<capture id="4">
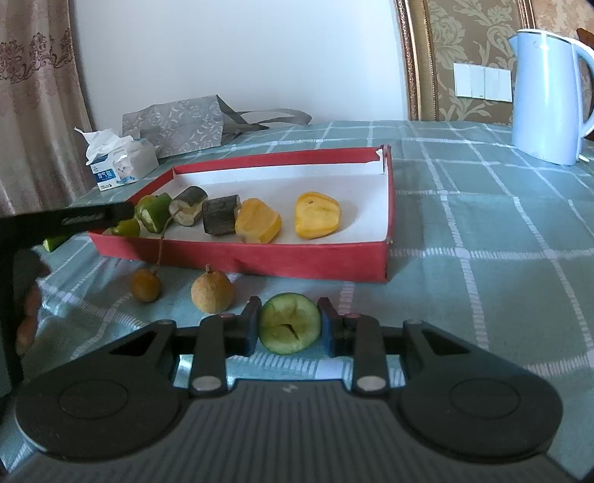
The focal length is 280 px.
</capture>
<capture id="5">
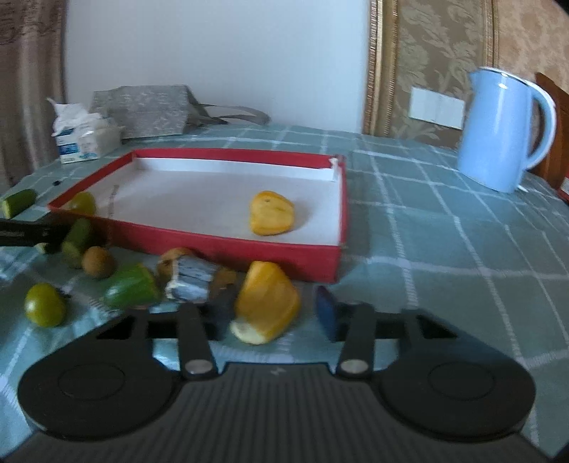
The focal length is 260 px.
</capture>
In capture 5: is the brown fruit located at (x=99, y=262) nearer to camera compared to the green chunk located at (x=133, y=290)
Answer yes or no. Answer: No
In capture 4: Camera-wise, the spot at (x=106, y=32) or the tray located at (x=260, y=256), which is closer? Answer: That would be the tray located at (x=260, y=256).
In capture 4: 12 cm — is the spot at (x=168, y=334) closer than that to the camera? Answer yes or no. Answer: Yes
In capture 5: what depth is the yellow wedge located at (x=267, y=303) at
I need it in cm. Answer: 13.0 cm, roughly.
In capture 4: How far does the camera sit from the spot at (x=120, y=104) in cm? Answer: Roughly 86.3 cm from the viewpoint.
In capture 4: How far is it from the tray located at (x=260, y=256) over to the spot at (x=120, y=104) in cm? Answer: That's roughly 110.8 cm.
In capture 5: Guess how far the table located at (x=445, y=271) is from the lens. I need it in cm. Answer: 19.8 cm from the camera.
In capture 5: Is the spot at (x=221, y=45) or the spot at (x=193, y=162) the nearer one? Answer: The spot at (x=193, y=162) is closer.
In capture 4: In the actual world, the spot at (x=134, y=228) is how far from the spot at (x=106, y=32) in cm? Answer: ~107.9 cm
